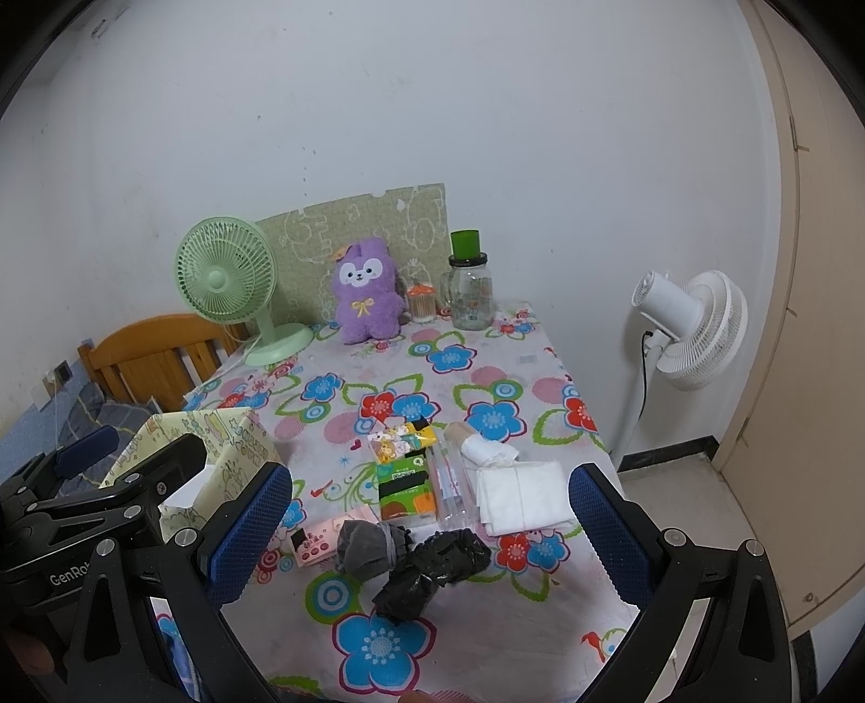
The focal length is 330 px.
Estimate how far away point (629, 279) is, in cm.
69.7
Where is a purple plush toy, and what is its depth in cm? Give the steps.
Position in the image: (371, 306)
Edge pixels: (337, 298), (395, 284)
Span in pixels = √((395 - 337)² + (298 - 284)²) = 60 px
Actual span ≈ 11.9 cm
Distance from the camera = focal length × actual span / span in pixels = 330 × 11.9 / 60 = 65.5 cm
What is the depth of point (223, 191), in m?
0.60
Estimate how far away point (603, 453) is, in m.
0.33
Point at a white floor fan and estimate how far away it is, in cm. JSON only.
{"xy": [701, 318], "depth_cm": 51.9}
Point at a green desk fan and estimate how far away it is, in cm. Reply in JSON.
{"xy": [223, 264], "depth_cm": 48.1}
